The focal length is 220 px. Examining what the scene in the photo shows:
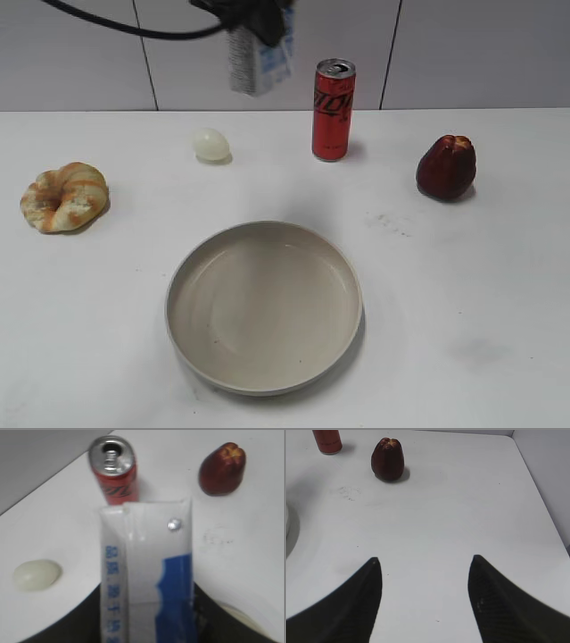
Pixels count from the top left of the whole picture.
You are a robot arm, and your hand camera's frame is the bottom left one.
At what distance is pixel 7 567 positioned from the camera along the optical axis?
33.4 cm

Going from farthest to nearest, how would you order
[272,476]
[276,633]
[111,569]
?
[272,476] > [276,633] > [111,569]

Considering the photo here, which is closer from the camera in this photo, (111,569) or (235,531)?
(111,569)

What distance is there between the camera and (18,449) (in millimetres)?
364

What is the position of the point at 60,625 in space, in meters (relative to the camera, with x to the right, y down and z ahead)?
(-0.027, 0.030, 0.070)

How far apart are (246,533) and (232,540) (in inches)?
1.12

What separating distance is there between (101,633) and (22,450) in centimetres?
39.0

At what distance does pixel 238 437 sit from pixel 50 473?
14.03 inches

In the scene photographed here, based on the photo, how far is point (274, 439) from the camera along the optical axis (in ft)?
1.399

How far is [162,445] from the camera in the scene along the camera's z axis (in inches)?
16.10

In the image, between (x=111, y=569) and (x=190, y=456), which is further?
(x=190, y=456)

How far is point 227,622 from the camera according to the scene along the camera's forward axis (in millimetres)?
72

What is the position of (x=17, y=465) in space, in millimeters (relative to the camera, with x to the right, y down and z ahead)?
(-210, -108, 368)

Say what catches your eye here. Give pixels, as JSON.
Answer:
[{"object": "small white-and-blue gable-top milk carton", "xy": [148, 576]}]

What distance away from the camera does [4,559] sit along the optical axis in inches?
13.27

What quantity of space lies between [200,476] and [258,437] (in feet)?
0.529

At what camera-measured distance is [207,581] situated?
1.136ft

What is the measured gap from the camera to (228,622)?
7.2 cm
